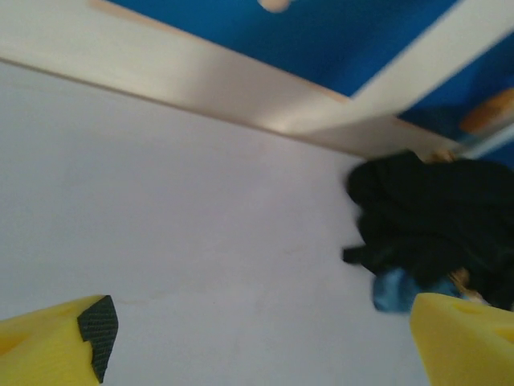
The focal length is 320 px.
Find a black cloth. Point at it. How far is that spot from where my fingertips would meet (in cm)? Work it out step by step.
Where the fingertips would meet: pixel (262, 310), depth ≈ 9.4 cm
Black cloth: pixel (434, 220), depth ≈ 53.8 cm
Ahead = object depth − fingertip depth = 53.8 − 9.4 = 44.4 cm
Right of the fingertips ≈ 30.3 cm
Down from the fingertips ≈ 1.3 cm
Straight-line distance = √(ahead² + right² + down²) = √(44.4² + 30.3² + 1.3²) = 53.8 cm
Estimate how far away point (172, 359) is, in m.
0.333
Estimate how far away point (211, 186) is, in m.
0.462
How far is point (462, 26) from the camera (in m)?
0.451
